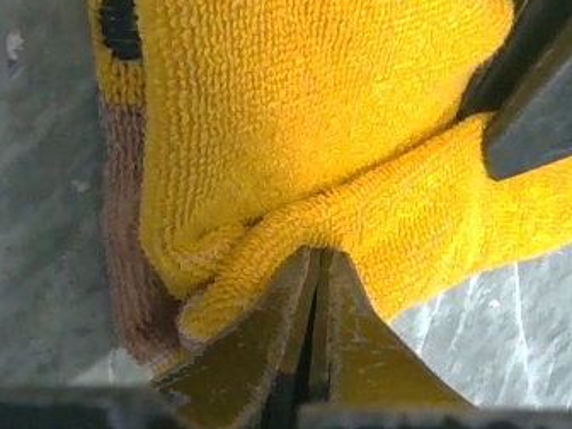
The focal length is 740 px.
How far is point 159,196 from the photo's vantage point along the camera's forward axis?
11.9 centimetres

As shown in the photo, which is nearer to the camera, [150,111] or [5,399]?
[5,399]

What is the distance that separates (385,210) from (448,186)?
1.9cm

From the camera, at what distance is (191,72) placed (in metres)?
0.111

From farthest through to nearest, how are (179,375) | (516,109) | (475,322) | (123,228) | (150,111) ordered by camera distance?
1. (475,322)
2. (516,109)
3. (123,228)
4. (150,111)
5. (179,375)

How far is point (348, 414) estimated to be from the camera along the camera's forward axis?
0.034 meters

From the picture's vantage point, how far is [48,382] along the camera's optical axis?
14.5 centimetres

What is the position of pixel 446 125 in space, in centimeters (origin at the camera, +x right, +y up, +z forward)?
(3.7, 2.0, 16.3)

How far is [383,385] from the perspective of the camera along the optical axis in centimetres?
8.1

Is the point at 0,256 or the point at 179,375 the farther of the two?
the point at 0,256

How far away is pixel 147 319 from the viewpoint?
0.467ft

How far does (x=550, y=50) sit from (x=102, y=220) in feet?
0.316

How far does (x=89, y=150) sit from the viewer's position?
129 mm

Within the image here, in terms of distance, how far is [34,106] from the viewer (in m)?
0.120

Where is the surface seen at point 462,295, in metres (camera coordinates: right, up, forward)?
(0.053, -0.024, 0.218)

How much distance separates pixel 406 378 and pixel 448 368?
151 mm

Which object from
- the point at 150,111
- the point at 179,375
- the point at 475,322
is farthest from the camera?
the point at 475,322

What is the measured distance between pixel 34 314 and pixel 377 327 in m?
0.065

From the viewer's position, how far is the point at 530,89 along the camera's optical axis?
0.152m

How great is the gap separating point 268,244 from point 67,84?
4.3 cm

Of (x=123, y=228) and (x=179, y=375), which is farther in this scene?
(x=123, y=228)

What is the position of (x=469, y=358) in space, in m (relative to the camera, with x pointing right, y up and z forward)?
(0.059, -0.046, 0.233)

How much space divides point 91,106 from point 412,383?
0.074 meters
